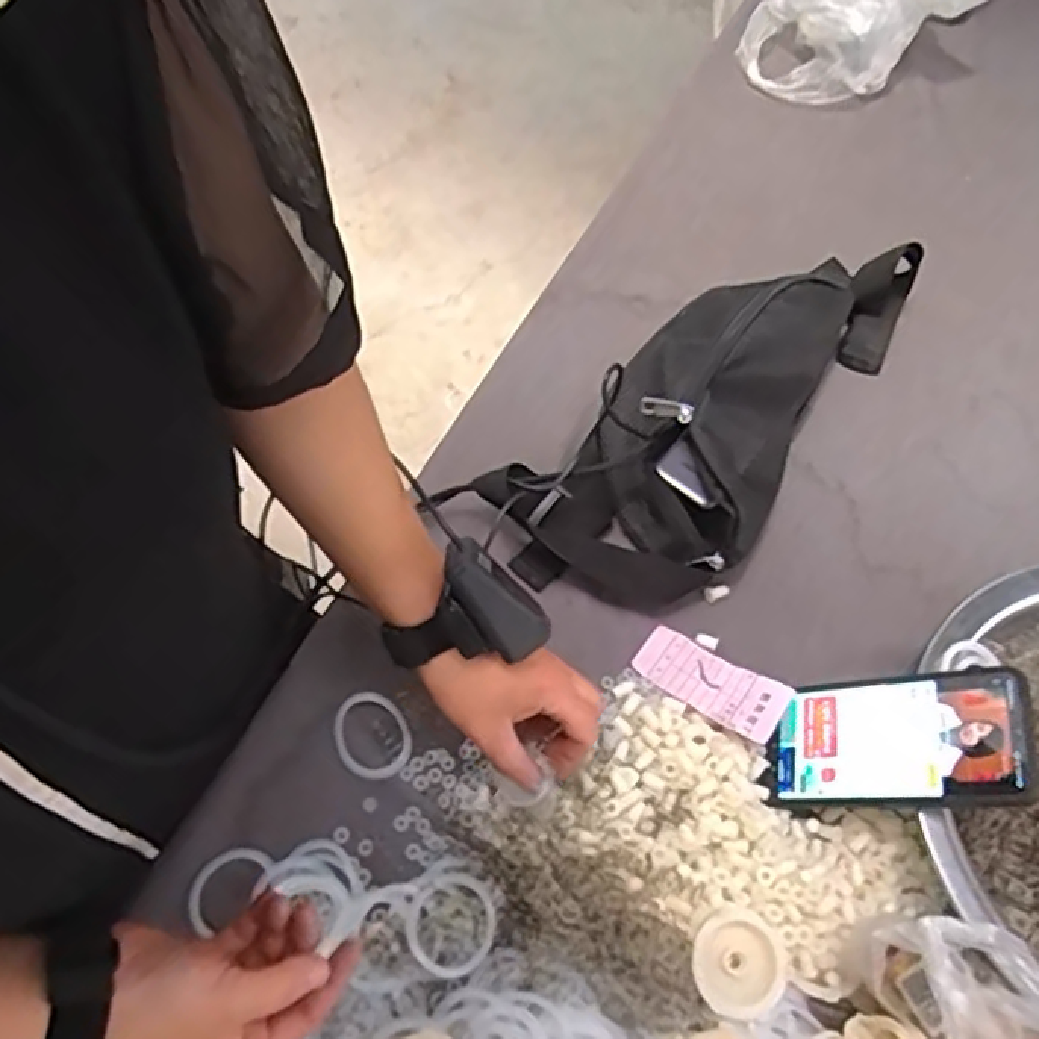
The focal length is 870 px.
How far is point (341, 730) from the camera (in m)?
0.555
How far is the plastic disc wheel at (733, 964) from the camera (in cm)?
48.9
